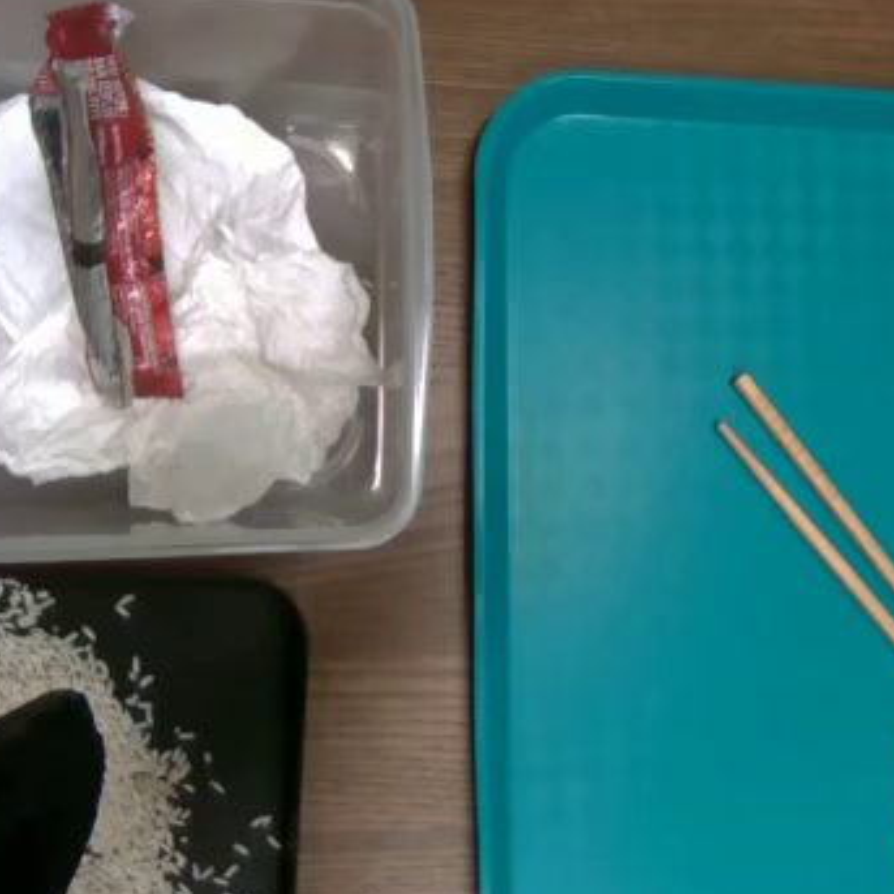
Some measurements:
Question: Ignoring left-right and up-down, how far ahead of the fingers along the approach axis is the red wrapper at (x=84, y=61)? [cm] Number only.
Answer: 20.1

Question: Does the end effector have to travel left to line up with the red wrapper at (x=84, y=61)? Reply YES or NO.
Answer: YES

